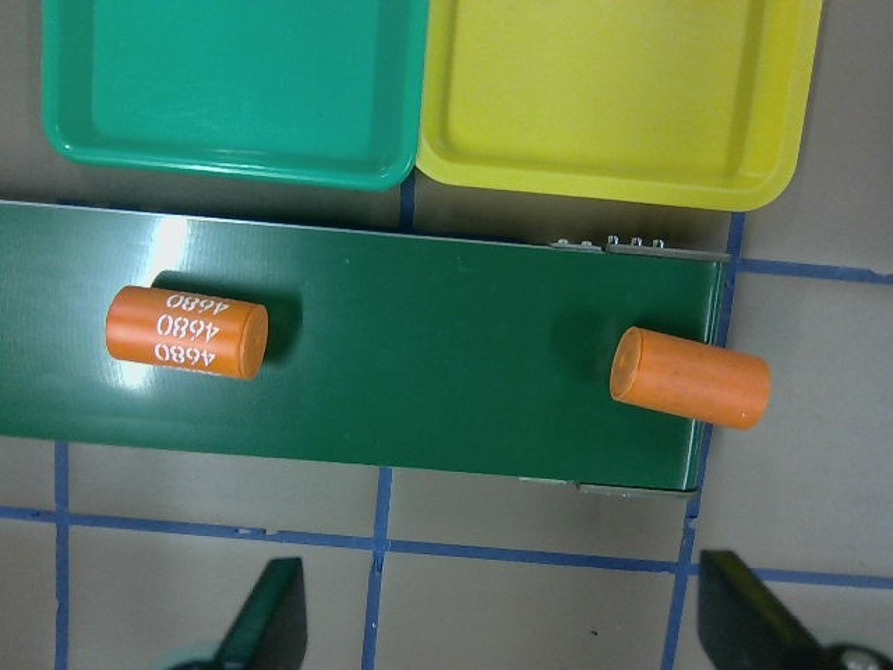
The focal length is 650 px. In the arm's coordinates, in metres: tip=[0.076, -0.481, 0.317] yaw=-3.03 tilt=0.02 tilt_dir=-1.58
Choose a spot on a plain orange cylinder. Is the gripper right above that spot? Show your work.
Plain orange cylinder: at (664, 373)
Spot straight below the gripper: (468, 390)
Error right in the image ≈ 0.116 m
Error up in the image ≈ 0.013 m
Image right, in the arm's axes = (cos(yaw), sin(yaw)) = (cos(-3.03), sin(-3.03)) = (-0.994, -0.111)
Image up, in the arm's axes = (-sin(yaw), cos(yaw)) = (0.111, -0.994)
Move = error right × image right + error up × image up = 0.116 × (-0.994, -0.111) + 0.013 × (0.111, -0.994) = (-0.114, -0.026) m
Goal = tip + move = (0.076, -0.481) + (-0.114, -0.026) = (-0.038, -0.507) m
Distance to move = √((-0.114)² + (-0.026)²) = 0.117 m
Lined up (within 0.02 m)? 0.117 ≥ 0.02, so no
